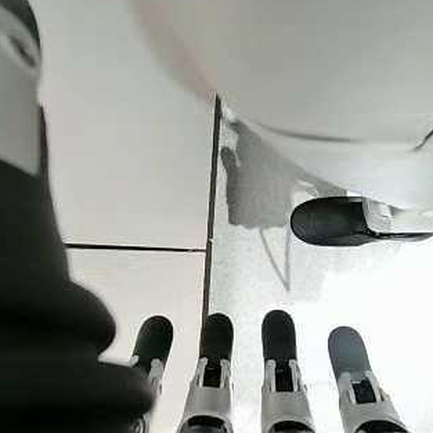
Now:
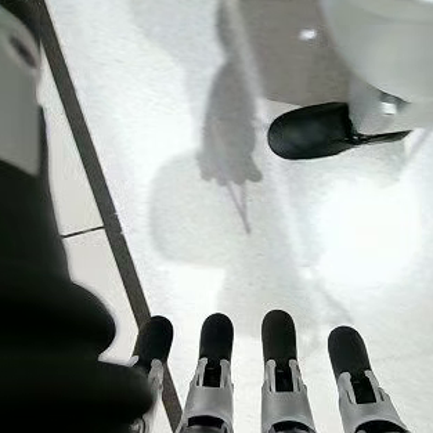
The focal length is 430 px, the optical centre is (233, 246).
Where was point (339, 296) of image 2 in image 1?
[411, 407]
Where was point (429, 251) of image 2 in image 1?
out of view
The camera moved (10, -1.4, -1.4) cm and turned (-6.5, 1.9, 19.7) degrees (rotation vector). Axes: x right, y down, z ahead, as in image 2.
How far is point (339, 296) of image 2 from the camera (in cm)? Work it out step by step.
Match in image 1: (411, 407)
Lens distortion: too large to triangulate
Estimated depth ≈ 57.4 cm
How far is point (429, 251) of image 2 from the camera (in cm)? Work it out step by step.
Match in image 1: out of view, so can't triangulate
Estimated depth ≈ 56.1 cm
